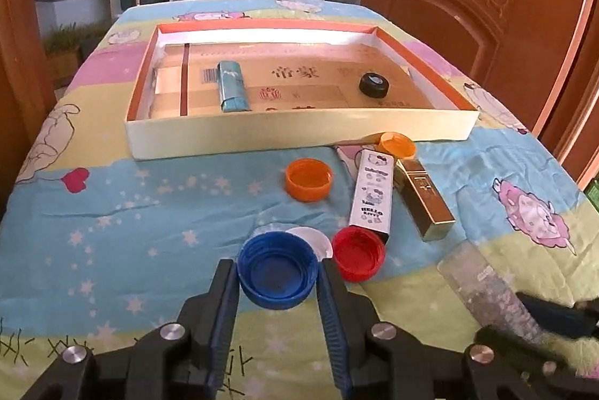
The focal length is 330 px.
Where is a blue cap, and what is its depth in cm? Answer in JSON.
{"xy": [277, 264], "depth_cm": 12.6}
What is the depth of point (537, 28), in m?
0.46
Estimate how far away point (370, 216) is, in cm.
19.0
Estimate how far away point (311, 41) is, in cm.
41.1
